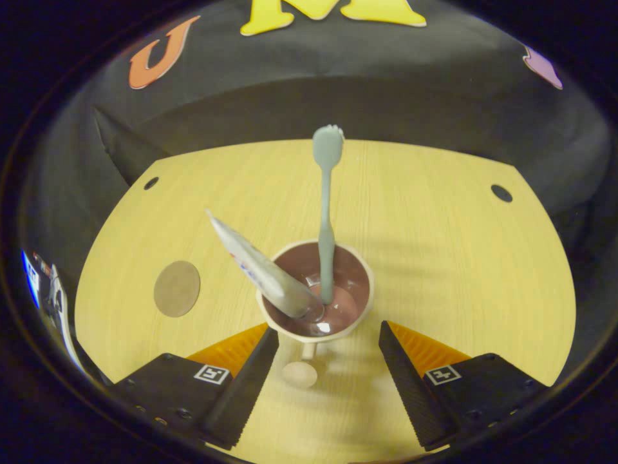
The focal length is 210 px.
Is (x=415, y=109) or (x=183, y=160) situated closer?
(x=415, y=109)

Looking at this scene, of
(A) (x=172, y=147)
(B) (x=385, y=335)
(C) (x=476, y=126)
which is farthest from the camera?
(A) (x=172, y=147)

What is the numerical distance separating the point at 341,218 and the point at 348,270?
143mm

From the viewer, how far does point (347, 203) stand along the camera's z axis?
287mm

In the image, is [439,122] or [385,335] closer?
[385,335]

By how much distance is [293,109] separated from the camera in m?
0.347

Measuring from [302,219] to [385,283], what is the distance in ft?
0.472

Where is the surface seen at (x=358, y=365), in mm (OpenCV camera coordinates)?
(45, 152, 161)

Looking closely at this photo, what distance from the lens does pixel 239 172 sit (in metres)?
0.373

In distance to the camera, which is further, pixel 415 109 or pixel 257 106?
pixel 257 106

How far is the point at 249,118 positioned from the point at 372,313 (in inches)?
18.56

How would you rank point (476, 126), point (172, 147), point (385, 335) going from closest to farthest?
point (385, 335) < point (476, 126) < point (172, 147)

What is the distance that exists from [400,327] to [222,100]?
1.732 feet

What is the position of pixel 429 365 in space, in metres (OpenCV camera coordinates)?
(0.058, 0.076, 0.068)

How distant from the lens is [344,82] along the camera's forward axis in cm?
27.2

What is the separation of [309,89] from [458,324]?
1.564 feet

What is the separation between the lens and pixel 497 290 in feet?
0.555

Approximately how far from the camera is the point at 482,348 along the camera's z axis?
0.133m

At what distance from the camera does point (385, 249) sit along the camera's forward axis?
0.236 meters

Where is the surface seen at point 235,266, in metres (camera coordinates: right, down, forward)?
(-0.094, 0.049, 0.249)

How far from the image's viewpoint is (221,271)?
24.7 cm

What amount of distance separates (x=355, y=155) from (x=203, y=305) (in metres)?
0.374

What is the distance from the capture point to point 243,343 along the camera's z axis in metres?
0.106
